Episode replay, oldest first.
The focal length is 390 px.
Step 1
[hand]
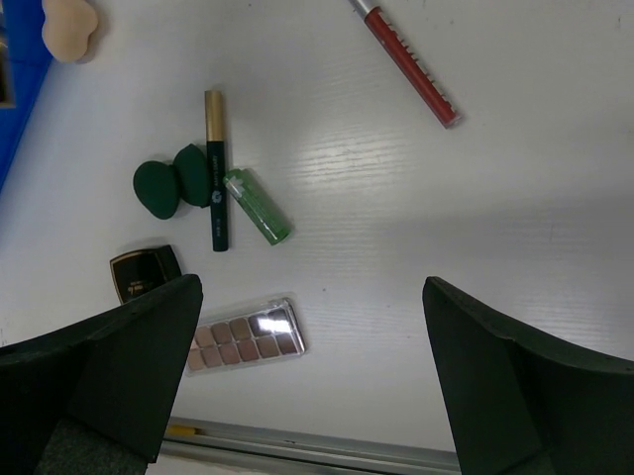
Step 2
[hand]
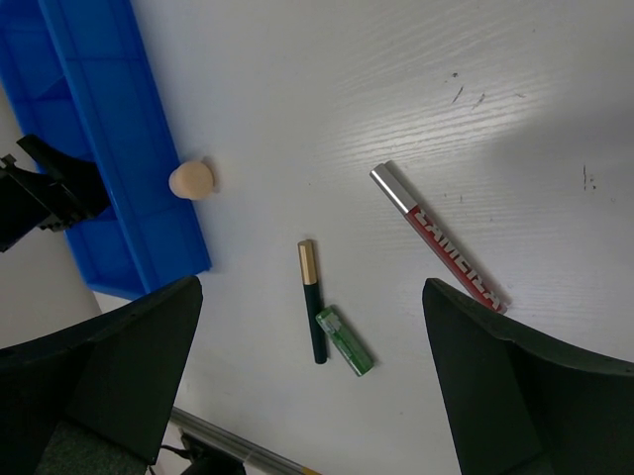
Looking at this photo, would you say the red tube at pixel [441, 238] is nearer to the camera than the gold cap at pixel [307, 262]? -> Yep.
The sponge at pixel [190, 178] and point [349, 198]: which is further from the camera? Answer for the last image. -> The sponge at pixel [190, 178], it's more distant.
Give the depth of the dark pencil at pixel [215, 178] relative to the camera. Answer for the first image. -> 0.316 metres or so.
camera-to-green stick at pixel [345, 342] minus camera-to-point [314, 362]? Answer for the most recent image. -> I'd say -0.061 metres.
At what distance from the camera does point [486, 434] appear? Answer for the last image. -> Close to 0.090 metres.
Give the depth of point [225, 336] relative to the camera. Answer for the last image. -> About 0.514 metres from the camera.
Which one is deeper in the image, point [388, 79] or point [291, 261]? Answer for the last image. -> Point [291, 261] is further.
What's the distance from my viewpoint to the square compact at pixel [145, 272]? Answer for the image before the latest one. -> Roughly 0.351 metres.
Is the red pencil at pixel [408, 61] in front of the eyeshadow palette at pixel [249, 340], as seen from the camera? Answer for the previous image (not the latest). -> Yep.
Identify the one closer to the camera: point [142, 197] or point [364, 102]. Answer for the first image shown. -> It looks like point [364, 102] is nearer.
